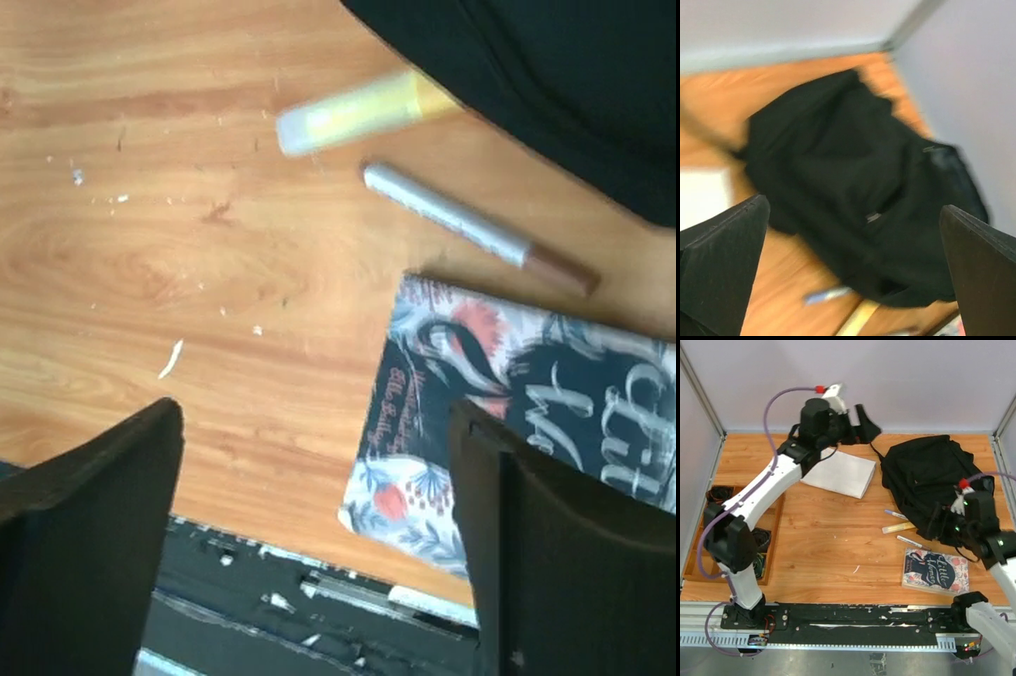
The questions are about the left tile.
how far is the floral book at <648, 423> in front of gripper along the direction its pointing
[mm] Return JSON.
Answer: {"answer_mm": 50}
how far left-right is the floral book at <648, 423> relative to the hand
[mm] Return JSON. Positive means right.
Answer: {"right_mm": 132}
